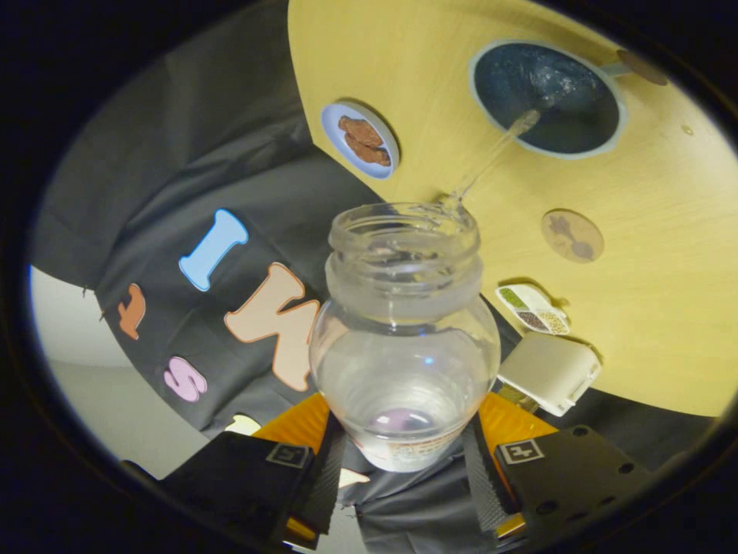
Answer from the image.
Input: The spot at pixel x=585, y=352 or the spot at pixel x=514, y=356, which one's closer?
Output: spot at pixel x=585, y=352
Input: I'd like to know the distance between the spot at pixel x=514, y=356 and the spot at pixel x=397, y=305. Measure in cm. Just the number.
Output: 52.8
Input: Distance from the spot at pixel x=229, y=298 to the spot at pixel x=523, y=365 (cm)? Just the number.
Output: 84.2
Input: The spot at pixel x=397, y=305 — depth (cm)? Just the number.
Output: 6.5
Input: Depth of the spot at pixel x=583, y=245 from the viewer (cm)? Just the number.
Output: 22.1
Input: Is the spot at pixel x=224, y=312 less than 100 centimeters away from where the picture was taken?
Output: yes
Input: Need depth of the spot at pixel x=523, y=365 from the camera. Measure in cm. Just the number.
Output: 41.0
